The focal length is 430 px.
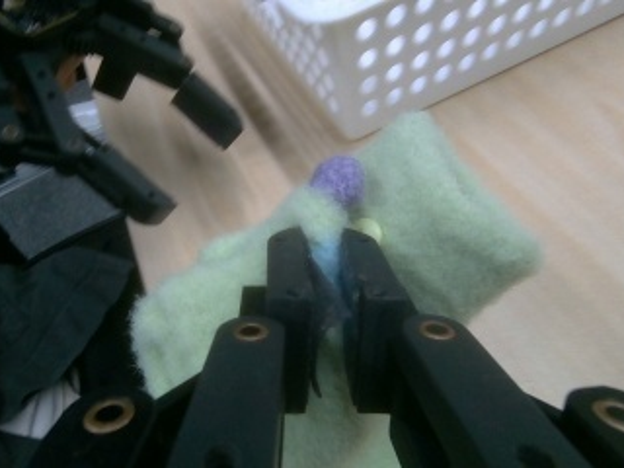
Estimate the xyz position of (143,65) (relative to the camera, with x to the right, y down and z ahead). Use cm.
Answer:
(-8.6, -8.6, 21.0)

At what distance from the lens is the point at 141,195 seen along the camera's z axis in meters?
0.176

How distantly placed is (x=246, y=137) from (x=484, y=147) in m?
0.139

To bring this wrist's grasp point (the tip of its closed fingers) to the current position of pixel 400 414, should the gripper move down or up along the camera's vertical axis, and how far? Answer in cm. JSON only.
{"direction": "down", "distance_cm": 2.4}

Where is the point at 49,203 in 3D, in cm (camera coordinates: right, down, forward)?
(-76.3, -8.8, 116.9)

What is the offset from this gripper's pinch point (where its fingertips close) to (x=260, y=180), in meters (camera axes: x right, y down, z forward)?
(-0.030, -0.038, 0.134)

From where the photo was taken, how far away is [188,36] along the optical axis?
346mm

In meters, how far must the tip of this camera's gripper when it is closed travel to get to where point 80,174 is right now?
0.120

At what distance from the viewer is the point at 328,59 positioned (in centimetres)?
20.7

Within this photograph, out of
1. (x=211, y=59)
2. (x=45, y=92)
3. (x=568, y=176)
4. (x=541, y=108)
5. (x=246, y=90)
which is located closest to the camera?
(x=45, y=92)

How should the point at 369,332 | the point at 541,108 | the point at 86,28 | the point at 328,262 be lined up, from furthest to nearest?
1. the point at 541,108
2. the point at 86,28
3. the point at 328,262
4. the point at 369,332

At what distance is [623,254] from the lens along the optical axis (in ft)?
0.626

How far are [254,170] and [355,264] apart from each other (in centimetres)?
17.6

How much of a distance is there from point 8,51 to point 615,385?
0.272 meters

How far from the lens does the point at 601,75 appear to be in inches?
9.72

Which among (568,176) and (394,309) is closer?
(394,309)

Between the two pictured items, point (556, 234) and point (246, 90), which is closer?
point (556, 234)

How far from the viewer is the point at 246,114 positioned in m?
0.281

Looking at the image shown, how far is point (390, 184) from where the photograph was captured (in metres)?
0.114

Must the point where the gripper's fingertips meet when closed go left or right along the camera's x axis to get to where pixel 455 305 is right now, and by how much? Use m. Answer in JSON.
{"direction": "right", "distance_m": 0.034}

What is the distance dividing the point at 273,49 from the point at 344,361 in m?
0.283

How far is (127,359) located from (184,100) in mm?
181

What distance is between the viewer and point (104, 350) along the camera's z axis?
0.290 m

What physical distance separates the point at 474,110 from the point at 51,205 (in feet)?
4.079

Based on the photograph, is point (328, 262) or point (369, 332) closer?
point (369, 332)

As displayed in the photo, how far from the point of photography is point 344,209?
110mm

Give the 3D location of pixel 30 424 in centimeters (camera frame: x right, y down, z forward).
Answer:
(-18.4, 12.5, 26.2)
